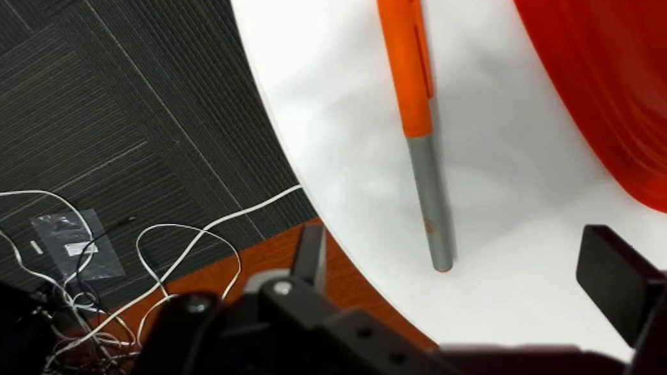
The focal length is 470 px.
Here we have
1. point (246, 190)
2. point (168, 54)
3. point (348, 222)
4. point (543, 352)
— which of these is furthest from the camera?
point (246, 190)

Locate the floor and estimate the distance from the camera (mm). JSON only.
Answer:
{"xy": [108, 117], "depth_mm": 998}

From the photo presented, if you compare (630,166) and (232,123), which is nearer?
(630,166)

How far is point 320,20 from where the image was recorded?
0.676ft

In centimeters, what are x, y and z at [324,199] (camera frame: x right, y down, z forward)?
(-0.4, 0.6, 25.0)

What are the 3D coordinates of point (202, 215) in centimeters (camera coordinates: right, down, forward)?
(-29.4, 6.4, 109.0)

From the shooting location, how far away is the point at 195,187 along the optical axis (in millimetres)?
1056

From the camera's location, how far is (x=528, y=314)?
0.28 meters

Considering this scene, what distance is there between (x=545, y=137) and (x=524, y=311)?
0.11m

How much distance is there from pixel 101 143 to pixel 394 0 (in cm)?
98.5

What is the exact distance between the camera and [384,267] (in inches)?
10.58

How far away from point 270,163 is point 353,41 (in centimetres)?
81.7

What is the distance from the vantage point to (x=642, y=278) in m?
0.12

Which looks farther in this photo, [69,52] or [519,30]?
[69,52]

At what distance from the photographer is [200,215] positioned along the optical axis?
3.579 ft

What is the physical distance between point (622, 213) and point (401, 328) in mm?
1058

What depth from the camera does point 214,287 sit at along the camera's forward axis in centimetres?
119.2

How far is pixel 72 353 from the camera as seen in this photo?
1.34 metres
